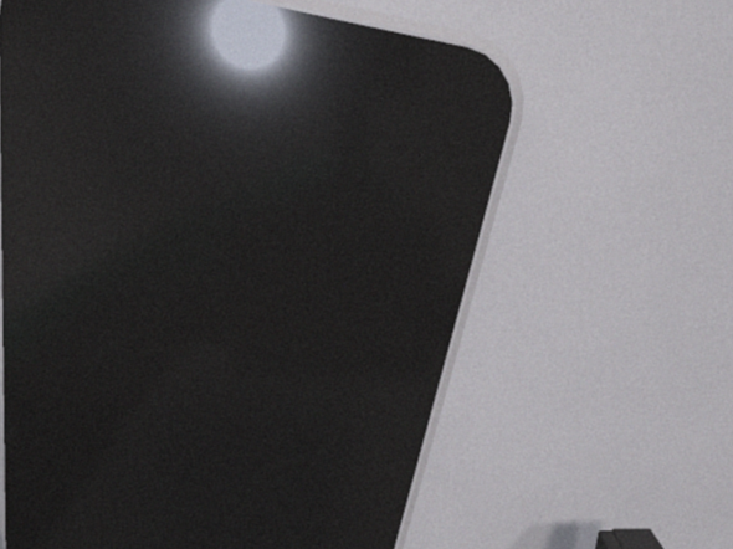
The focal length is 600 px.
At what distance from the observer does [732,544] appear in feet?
0.40

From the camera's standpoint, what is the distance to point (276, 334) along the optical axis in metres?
0.10

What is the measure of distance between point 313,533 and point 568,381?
0.05 meters

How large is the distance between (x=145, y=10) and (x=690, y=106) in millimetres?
80

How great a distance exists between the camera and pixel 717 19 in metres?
0.09

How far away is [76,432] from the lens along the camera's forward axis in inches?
3.99

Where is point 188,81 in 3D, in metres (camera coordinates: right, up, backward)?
(-0.024, 0.026, -0.082)

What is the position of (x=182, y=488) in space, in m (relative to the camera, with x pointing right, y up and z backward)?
(-0.032, -0.037, -0.105)

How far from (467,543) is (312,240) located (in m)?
0.07

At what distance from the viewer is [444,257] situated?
0.09 meters

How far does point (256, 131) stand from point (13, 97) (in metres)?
0.03

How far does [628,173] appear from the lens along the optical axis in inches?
3.75

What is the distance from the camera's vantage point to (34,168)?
0.09 m

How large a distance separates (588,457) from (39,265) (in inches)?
3.96

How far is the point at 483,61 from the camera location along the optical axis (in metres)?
0.08

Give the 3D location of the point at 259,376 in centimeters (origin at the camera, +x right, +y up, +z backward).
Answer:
(-1.7, -1.7, -9.8)

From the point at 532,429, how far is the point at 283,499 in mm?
47

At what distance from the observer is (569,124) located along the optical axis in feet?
0.30
